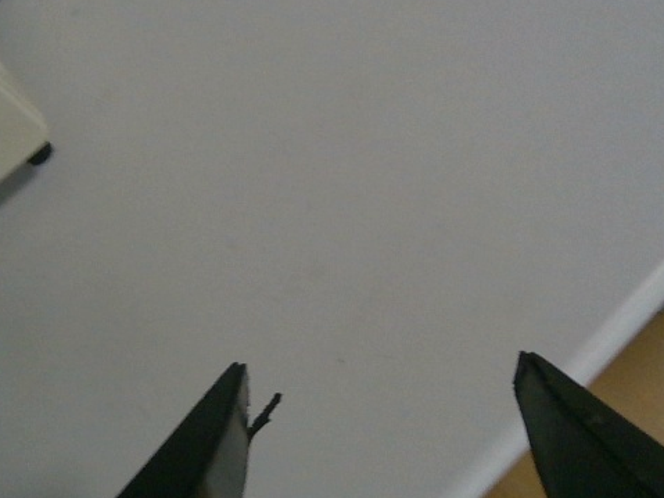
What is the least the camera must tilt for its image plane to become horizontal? 27°
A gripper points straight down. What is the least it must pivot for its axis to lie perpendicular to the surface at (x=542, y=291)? 0°
